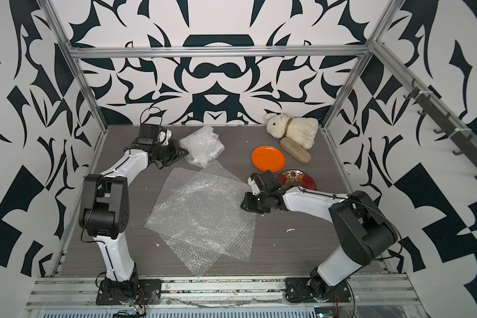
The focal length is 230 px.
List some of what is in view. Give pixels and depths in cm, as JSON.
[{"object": "orange bubble wrapped plate", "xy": [268, 159], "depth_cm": 108.8}, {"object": "aluminium frame rail", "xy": [262, 48], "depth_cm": 96.3}, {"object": "tan wooden brush", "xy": [296, 150], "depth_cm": 109.2}, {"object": "white plush bunny toy", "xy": [302, 130], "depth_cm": 109.3}]
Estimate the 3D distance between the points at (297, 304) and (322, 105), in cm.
88.3
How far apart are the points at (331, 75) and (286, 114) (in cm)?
25.6
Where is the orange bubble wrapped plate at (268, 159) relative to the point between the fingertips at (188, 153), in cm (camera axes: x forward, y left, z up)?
14.4, -36.3, -2.7
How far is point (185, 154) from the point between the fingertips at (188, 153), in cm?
2.6
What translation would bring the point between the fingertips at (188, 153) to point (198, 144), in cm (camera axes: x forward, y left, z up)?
-1.4, -4.4, 3.8
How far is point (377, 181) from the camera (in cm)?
91.0
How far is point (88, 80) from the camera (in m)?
1.059
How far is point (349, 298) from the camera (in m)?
0.740
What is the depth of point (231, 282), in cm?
78.7
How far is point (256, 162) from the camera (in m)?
1.074
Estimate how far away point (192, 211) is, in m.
0.925
